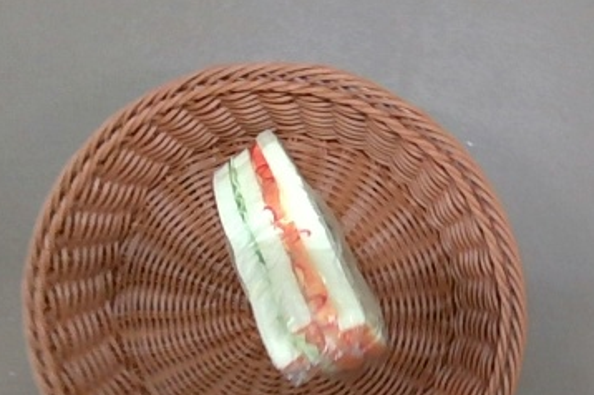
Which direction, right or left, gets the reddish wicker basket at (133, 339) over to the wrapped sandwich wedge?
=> Right.
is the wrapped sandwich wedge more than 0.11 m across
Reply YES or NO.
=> NO.
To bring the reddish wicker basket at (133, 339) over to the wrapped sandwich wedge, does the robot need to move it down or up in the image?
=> Up.
